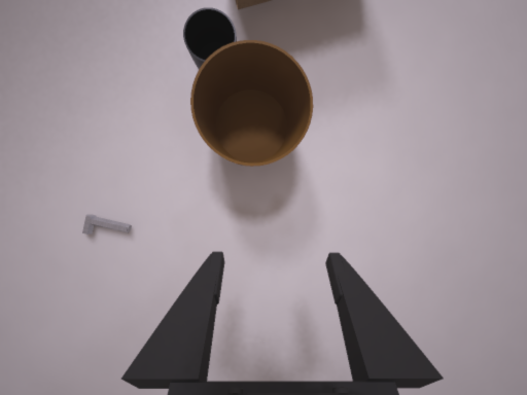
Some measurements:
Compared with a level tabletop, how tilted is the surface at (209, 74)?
87 deg
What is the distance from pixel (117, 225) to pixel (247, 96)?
19 cm
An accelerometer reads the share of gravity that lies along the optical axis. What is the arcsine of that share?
84 deg
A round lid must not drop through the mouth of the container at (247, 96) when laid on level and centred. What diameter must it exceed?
9 cm
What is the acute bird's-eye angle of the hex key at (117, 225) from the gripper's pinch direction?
14 deg
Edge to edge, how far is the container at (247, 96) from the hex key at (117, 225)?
12 cm
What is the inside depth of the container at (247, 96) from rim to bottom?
7 cm
